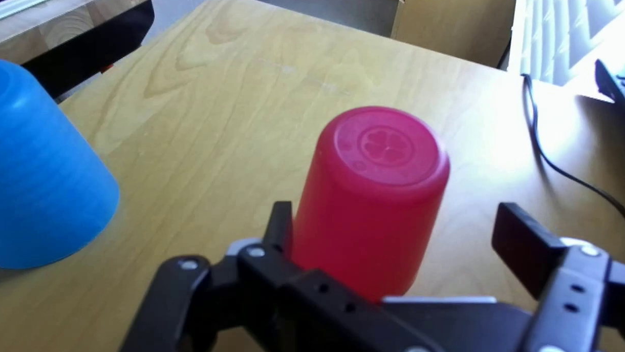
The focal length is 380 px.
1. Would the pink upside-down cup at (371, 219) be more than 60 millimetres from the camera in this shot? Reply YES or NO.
YES
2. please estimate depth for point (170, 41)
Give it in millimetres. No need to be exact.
339 millimetres
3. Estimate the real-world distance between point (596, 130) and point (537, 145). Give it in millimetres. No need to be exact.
67 millimetres
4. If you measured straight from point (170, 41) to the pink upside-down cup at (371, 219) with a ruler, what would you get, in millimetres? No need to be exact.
281 millimetres
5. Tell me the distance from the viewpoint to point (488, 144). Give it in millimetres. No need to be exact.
281 millimetres
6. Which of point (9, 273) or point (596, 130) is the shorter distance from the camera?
point (9, 273)
